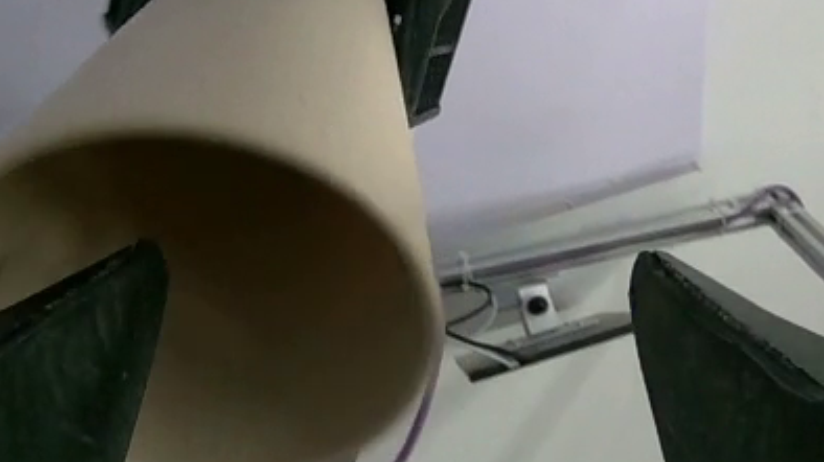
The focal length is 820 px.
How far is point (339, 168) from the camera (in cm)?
11.9
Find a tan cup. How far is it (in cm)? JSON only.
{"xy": [233, 132], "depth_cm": 11.4}
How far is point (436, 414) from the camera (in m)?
1.183
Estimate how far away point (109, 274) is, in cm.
12.6
